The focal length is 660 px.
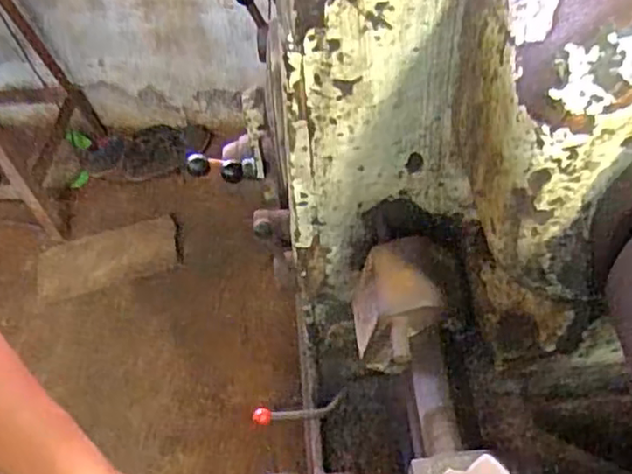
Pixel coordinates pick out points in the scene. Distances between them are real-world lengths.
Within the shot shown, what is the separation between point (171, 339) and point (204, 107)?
78.9 centimetres

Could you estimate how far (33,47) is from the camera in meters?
2.05

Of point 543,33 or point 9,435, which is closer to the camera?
point 543,33

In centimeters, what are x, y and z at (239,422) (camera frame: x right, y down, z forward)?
(-17.9, 43.7, 155.1)

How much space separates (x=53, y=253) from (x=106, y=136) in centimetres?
47.3

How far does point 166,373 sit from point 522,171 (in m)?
1.46

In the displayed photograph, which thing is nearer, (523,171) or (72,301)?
(523,171)

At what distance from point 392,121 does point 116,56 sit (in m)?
1.61

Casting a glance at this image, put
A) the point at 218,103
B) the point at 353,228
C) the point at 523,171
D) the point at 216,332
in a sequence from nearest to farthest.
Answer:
the point at 523,171
the point at 353,228
the point at 216,332
the point at 218,103

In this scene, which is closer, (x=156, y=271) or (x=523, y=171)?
(x=523, y=171)

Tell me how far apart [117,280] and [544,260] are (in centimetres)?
158.9

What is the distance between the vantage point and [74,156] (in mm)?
2239

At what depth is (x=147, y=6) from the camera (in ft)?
6.02

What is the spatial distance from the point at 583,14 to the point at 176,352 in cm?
154.2

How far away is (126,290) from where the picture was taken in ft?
6.13

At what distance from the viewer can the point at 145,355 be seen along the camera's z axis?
1.78 metres

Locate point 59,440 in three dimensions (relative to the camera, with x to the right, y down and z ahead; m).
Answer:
(-0.188, 0.149, 0.487)

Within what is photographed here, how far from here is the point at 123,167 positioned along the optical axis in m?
2.22

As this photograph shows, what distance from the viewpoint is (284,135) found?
60.1 cm

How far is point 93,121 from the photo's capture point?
2.18m

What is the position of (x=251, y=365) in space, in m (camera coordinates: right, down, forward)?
(-0.162, 0.321, 1.650)

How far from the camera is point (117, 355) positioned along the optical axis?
5.924ft

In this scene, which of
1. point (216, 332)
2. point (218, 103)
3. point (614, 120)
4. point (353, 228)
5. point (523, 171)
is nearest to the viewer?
point (614, 120)
